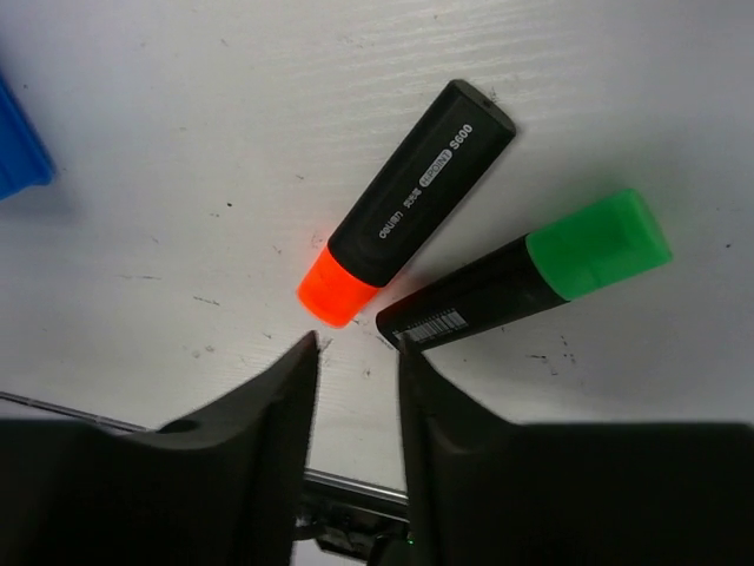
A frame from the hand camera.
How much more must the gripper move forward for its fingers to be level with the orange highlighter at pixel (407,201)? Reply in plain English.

Along the gripper's pointing direction, the orange highlighter at pixel (407,201) lies ahead of the fingertips by 32 mm.

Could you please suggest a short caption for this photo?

Gripper above two highlighters

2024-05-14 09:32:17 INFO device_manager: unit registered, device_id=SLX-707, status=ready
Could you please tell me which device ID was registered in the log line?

The registered device ID is SLX-707.

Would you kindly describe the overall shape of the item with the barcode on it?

Long and narrow

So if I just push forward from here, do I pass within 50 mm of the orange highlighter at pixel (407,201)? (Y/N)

Y.

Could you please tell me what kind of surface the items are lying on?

A scuffed white surface

